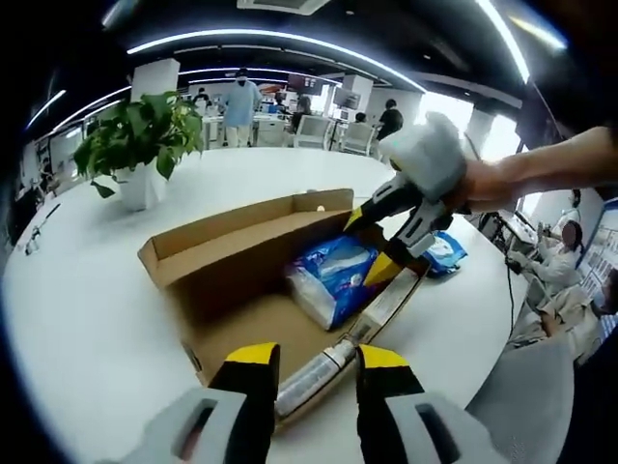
From the lens, the surface at (313, 141) is about 2.48 m away.
The real-world distance between the surface at (185, 226) and the surface at (486, 178) is approximately 0.42 m.
For the surface at (253, 111) versus the surface at (486, 178), closer to the camera is the surface at (486, 178).
Of the surface at (407, 143) and the surface at (185, 226), the lower depth value goes to the surface at (407, 143).
